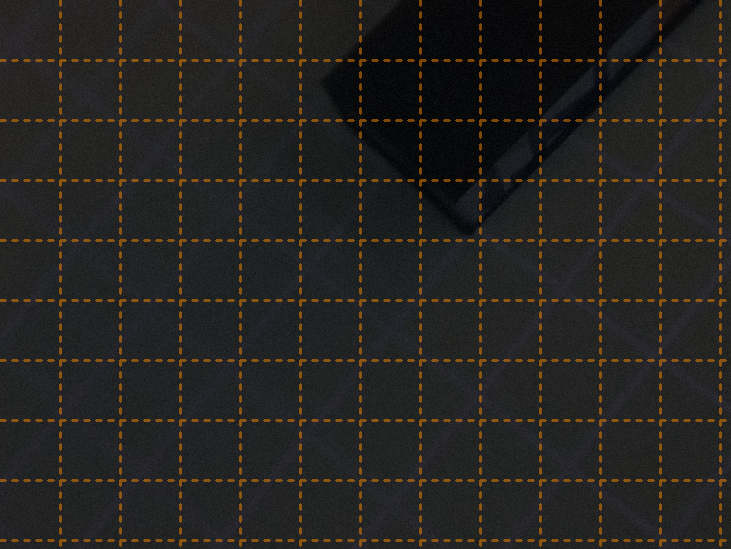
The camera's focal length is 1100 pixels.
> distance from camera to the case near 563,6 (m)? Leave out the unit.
0.357
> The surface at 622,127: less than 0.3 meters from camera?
no
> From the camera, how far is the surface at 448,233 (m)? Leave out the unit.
0.393
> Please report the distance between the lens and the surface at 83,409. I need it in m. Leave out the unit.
0.413
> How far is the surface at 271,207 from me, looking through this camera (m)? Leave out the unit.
0.414
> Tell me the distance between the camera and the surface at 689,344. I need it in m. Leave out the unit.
0.361
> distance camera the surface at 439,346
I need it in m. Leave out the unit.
0.383
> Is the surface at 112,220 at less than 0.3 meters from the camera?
no
